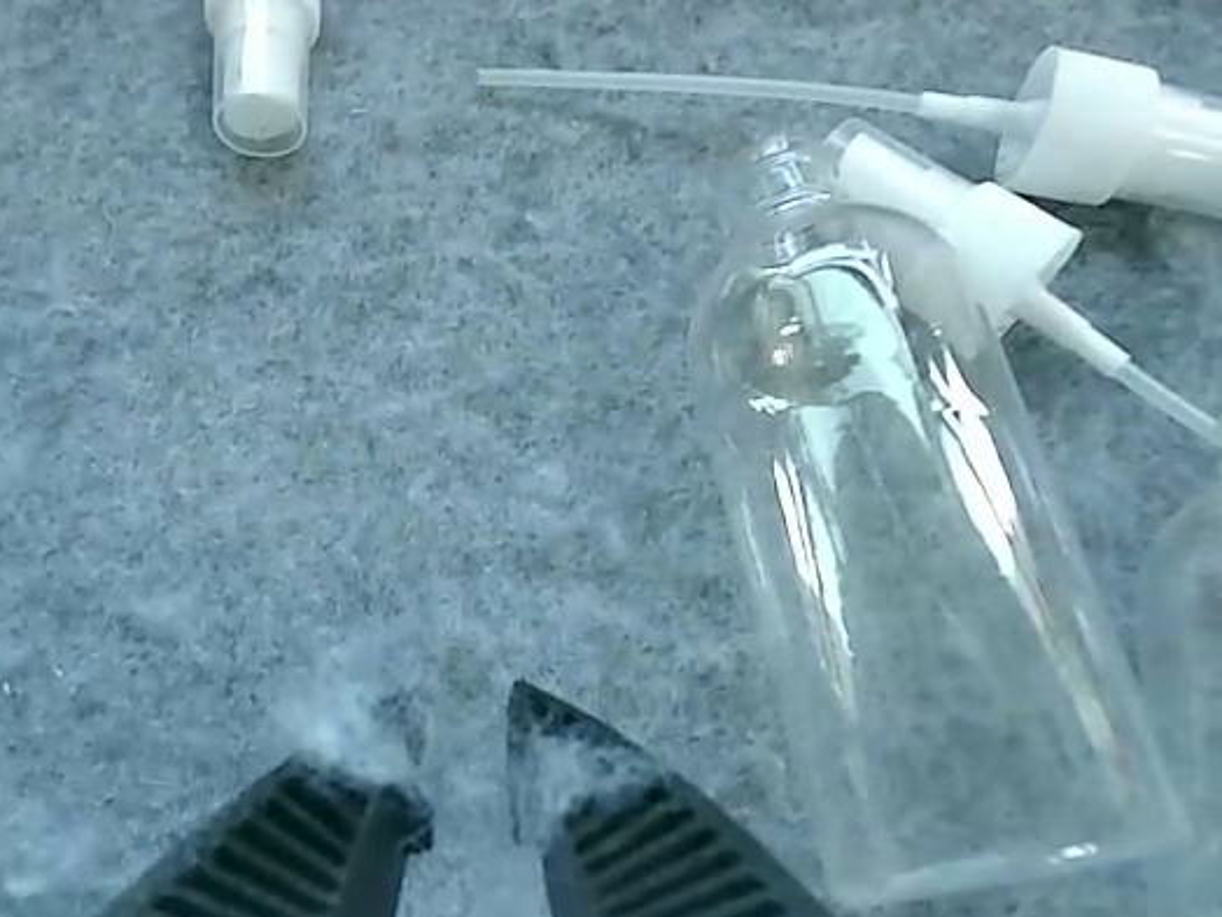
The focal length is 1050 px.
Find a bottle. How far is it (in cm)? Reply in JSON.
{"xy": [971, 745], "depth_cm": 15.4}
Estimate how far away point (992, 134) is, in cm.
19.3
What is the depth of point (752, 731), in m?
0.158
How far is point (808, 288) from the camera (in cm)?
14.8
